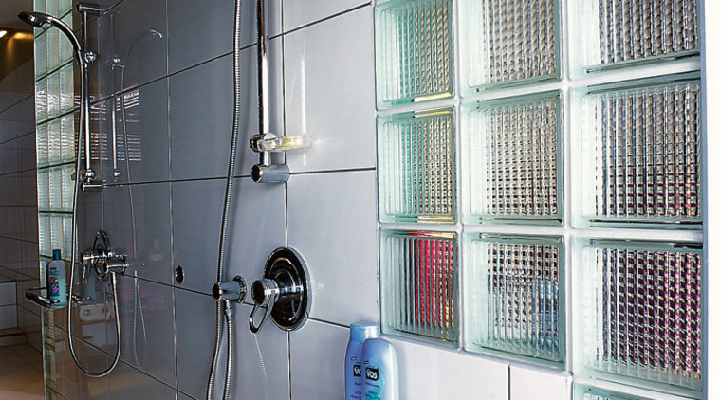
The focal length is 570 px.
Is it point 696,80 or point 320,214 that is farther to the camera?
point 320,214

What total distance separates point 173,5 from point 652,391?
1.52 metres

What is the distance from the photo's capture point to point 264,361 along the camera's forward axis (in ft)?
4.53

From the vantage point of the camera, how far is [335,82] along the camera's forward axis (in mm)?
1162

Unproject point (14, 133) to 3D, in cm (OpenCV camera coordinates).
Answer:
(-136, -26, 225)

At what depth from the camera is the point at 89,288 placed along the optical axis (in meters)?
2.10

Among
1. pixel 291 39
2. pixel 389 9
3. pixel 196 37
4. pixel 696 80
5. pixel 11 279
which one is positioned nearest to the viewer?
pixel 696 80

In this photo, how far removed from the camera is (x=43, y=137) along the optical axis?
2312 mm

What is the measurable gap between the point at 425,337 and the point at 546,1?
1.92 feet

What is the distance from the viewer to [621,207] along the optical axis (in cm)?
76

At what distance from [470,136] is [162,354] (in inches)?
50.2

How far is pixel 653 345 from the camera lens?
0.73m

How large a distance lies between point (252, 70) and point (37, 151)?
1.41 meters

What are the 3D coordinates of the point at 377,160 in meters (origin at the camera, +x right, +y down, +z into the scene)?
(0.03, -0.07, 1.07)

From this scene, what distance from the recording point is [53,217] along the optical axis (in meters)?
2.30

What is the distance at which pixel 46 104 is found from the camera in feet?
7.54

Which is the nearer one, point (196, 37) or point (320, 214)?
point (320, 214)

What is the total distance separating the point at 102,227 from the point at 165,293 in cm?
50

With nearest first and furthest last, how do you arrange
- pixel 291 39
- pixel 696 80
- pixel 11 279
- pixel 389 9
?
pixel 696 80 → pixel 389 9 → pixel 291 39 → pixel 11 279

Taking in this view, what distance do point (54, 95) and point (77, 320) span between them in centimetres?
90

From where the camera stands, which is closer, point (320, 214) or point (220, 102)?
point (320, 214)

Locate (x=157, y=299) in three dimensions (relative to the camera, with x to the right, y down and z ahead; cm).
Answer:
(-63, 31, 177)

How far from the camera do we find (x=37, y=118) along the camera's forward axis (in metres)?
2.31
